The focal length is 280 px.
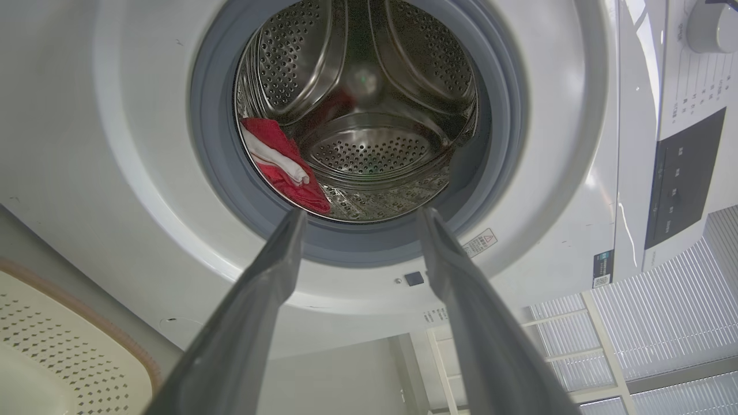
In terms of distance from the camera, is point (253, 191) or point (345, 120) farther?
point (345, 120)

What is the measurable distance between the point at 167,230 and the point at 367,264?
0.844ft

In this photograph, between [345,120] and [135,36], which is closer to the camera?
[135,36]

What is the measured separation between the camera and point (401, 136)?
0.70 meters

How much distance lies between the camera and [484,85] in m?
0.27

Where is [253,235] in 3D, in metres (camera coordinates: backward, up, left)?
(-0.376, -0.046, 0.149)

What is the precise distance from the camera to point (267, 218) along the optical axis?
0.36 meters

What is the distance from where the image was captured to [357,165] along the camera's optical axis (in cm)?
74.7

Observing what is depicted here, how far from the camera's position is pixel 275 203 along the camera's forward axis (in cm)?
41.2

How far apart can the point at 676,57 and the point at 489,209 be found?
0.21 metres

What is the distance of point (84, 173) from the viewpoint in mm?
312

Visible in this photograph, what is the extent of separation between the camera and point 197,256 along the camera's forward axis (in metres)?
0.37

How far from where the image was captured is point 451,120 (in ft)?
2.17

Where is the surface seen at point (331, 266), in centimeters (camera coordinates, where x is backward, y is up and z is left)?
(-40.3, -9.3, 5.1)

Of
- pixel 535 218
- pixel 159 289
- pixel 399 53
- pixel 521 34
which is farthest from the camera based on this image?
pixel 399 53

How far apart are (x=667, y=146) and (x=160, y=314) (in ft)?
2.31

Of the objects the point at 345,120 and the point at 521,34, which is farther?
the point at 345,120

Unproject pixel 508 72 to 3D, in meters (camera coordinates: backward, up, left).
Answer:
(-0.254, 0.115, -0.127)

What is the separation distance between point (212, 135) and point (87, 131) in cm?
12.3

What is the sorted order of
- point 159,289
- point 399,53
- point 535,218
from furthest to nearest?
point 399,53 > point 159,289 > point 535,218

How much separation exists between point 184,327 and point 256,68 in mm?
529

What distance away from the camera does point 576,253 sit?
34.7 cm

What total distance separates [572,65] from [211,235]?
44.3 centimetres
